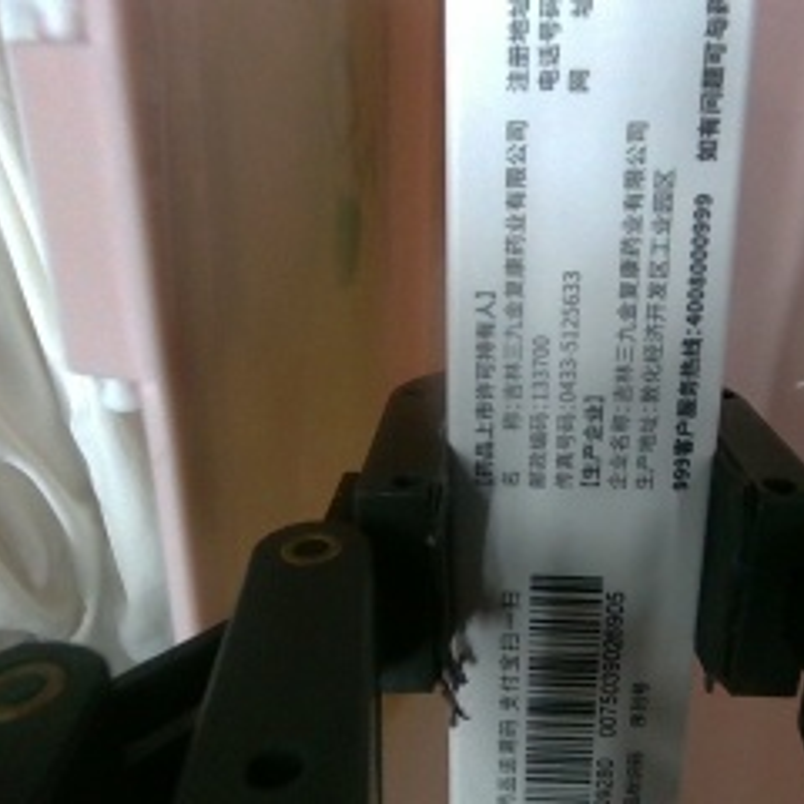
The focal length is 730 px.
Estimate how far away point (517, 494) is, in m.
0.085
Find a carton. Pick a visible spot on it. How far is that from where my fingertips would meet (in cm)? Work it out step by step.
Where the fingertips would meet: pixel (545, 444), depth ≈ 11.2 cm
Carton: pixel (584, 303), depth ≈ 7.9 cm
Ahead = object depth - fingertip depth = 7.9 - 11.2 = -3.3 cm
Right of the fingertips ≈ 0.2 cm
Down from the fingertips ≈ -1.7 cm
Total distance = √(ahead² + right² + down²) = √((-3.3)² + 0.2² + (-1.7)²) = 3.7 cm
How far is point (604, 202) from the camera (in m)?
0.076
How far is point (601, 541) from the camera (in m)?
0.086
